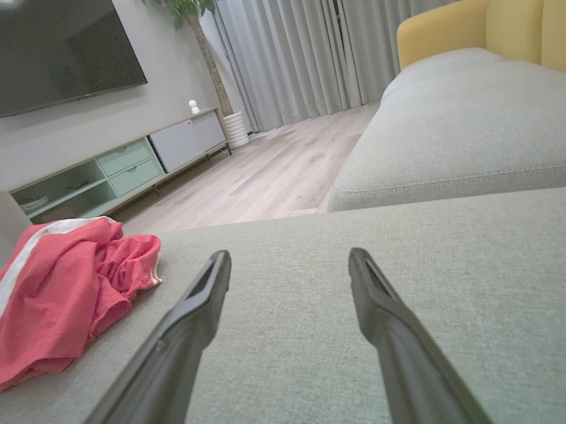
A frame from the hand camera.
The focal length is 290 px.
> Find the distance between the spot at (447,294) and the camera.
0.19 m
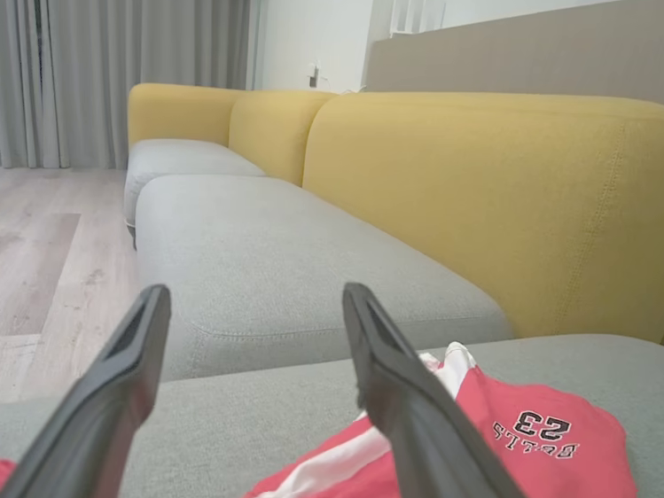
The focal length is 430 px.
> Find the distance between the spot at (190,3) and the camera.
3.07 m
